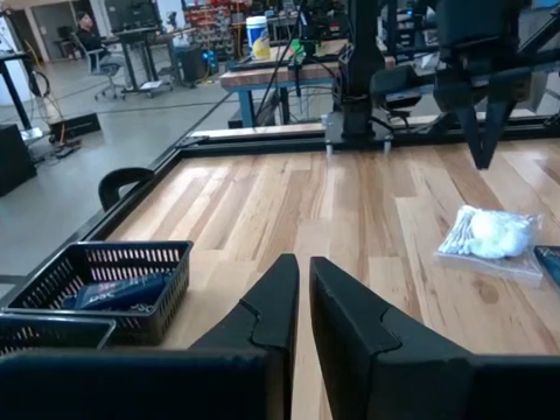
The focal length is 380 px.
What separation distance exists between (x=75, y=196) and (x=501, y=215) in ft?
10.072

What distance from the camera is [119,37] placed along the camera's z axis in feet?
15.379

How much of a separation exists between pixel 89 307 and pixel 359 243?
307mm

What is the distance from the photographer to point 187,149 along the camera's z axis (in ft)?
2.626

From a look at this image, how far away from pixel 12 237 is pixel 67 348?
8.601 ft

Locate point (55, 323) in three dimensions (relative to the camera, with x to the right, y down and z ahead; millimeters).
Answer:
(-193, 98, 316)

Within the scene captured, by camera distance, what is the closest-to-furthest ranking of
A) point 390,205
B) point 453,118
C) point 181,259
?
point 181,259
point 390,205
point 453,118

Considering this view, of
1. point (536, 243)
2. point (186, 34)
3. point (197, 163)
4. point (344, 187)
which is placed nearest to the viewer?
point (536, 243)

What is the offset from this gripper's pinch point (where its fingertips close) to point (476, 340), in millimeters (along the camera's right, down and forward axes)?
(160, 90, 212)

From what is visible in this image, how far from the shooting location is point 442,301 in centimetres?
36.4

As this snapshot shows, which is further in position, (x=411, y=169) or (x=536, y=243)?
(x=411, y=169)

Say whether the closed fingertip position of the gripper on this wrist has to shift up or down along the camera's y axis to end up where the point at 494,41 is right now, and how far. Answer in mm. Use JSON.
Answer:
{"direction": "up", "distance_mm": 156}

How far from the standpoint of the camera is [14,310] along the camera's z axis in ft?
1.093

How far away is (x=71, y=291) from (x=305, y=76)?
1.483 m

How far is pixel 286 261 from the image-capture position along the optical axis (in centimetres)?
10.0

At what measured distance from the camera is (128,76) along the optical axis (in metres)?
5.163

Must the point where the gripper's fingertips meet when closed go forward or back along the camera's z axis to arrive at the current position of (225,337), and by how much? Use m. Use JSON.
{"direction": "back", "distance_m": 0.048}

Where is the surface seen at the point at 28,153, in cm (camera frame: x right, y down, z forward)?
(-231.1, -52.1, 337.7)

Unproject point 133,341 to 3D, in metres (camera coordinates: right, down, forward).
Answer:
(-0.136, 0.122, 0.344)

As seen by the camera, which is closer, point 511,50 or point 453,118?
point 511,50

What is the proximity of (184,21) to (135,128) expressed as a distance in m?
1.661

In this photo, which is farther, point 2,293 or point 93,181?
point 93,181

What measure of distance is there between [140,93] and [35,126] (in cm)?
161.4

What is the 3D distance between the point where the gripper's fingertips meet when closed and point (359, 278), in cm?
31.2

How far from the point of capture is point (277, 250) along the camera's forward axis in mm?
470

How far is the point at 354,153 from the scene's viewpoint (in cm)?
71.7

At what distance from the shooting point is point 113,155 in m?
3.592
